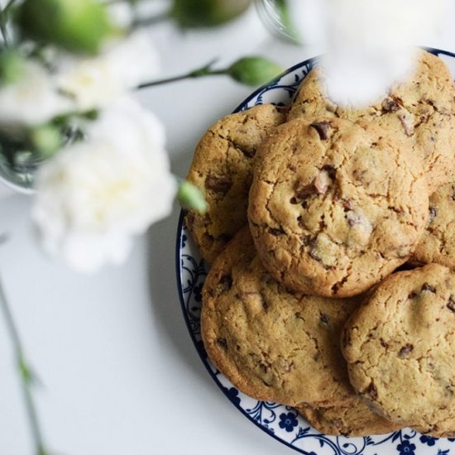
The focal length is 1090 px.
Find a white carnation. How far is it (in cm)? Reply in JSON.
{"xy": [105, 189], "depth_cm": 34.9}
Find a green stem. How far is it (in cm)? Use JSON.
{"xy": [187, 75], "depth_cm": 40.6}
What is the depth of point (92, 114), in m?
0.375
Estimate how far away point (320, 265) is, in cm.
59.5
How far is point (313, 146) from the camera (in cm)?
60.8
